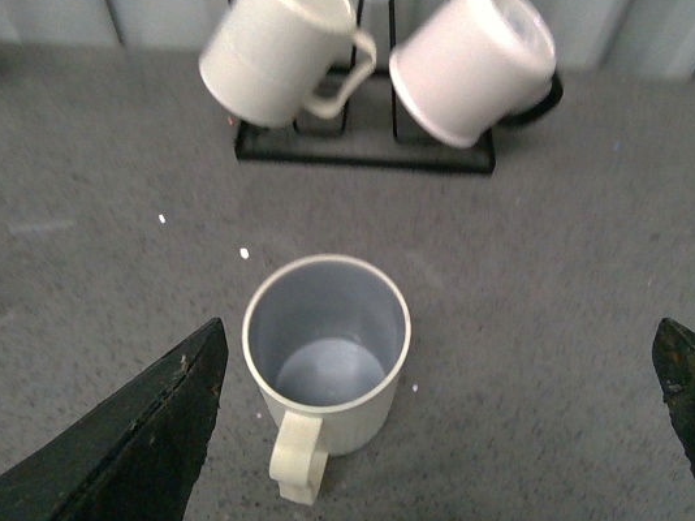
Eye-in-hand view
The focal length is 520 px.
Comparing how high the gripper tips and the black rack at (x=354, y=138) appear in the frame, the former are lower.
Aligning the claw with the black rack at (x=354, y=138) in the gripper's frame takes 4cm to the left and 10cm down.
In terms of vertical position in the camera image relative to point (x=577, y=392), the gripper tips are further up.
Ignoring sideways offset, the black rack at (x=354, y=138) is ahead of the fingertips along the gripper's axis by 36cm.
